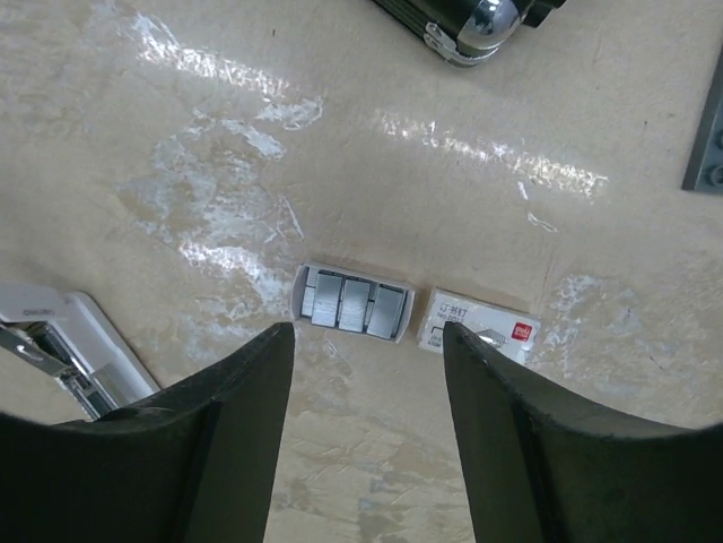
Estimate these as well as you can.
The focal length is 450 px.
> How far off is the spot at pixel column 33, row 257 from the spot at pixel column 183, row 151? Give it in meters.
Around 0.105 m.
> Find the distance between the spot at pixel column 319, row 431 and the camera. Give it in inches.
About 10.0 in from the camera.
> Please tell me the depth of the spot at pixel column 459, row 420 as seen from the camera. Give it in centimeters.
Close to 12.2 cm.
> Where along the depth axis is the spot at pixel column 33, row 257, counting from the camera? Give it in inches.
About 9.4 in from the camera.
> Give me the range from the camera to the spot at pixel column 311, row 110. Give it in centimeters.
The camera is 21.3 cm from the spot at pixel column 311, row 110.
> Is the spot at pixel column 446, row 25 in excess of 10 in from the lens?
no
